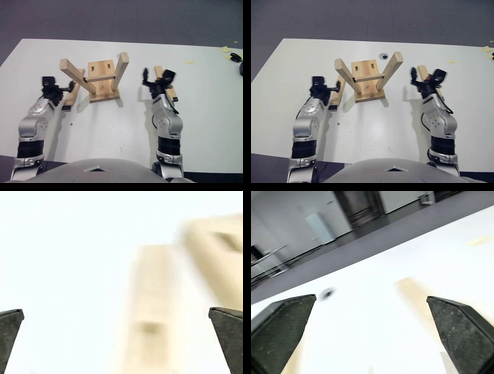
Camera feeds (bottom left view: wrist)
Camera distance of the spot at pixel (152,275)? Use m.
0.20 meters from the camera.

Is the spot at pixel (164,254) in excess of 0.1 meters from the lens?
Yep

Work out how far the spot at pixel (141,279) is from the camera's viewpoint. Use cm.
Depth: 19 centimeters.

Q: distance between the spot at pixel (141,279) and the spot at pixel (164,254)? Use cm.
~5 centimeters

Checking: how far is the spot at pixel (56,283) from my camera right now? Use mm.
About 199 millimeters from the camera.

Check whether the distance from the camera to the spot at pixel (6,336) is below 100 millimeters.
Yep

